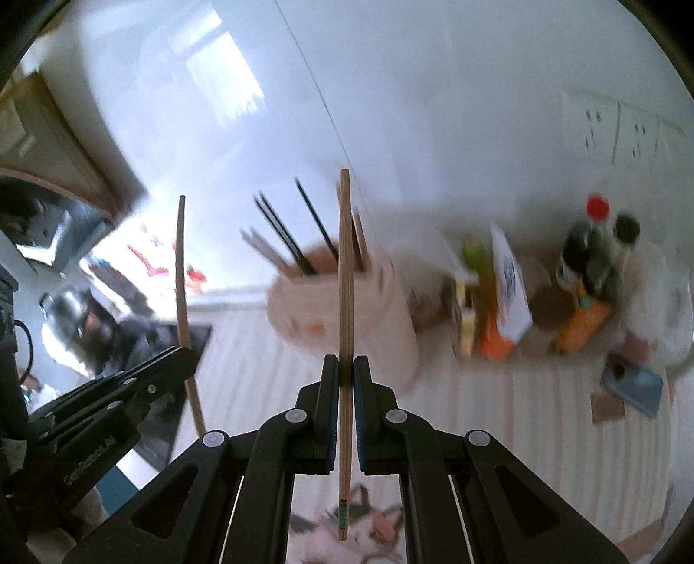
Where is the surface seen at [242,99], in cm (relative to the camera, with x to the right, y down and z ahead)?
(-11.4, -20.3, 21.0)

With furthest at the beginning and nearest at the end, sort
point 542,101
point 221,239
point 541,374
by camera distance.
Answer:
point 221,239 → point 541,374 → point 542,101

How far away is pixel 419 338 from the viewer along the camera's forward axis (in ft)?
1.256

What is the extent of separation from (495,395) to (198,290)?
0.608 meters

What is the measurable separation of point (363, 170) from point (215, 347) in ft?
1.483

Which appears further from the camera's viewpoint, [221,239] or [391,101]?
[221,239]

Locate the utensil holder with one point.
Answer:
[387, 322]

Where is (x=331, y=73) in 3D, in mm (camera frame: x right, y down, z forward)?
(-19, -204, 187)

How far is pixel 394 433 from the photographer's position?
0.071m

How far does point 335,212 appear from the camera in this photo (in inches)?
13.16

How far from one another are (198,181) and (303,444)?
1.194 ft

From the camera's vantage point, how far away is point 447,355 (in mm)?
353

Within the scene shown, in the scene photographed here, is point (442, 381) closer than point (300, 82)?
No

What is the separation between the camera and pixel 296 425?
0.072 m

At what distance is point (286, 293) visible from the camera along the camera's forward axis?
251 millimetres

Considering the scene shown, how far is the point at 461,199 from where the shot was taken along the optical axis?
0.286 meters

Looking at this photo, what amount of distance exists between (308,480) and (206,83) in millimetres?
509

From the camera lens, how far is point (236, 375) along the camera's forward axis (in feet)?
1.468
